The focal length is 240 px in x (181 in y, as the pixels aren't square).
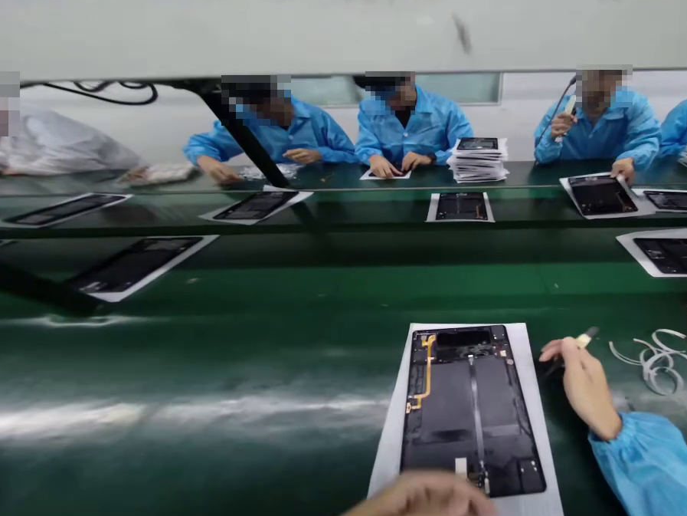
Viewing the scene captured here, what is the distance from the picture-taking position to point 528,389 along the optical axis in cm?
25.3

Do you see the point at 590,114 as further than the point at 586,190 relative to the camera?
Yes

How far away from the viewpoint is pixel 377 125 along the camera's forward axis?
3.689ft

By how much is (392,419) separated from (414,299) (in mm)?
235

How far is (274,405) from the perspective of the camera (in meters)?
0.411

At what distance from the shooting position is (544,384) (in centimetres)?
24.6

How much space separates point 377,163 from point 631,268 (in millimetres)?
990

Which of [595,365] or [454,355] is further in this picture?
[454,355]

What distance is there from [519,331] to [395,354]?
0.205m

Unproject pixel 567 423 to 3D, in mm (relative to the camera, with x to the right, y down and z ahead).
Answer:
(258, 285, 213)

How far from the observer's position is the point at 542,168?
898 mm

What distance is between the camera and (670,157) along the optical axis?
0.573 metres

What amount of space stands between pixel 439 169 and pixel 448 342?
40.58 inches

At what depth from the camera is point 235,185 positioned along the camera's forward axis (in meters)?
1.366

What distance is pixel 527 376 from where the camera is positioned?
0.865 feet

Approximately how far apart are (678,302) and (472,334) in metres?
0.405

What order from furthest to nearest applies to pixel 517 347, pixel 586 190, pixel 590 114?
1. pixel 590 114
2. pixel 586 190
3. pixel 517 347

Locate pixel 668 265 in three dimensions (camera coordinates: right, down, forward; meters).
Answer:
(0.661, 0.023, 0.271)

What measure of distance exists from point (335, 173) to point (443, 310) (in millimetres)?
1130

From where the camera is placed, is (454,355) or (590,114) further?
(590,114)

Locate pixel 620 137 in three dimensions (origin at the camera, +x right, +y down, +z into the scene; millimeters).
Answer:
(1037, -672, 594)

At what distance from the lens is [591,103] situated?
572 mm

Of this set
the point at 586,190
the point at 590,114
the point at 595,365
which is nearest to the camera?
the point at 595,365
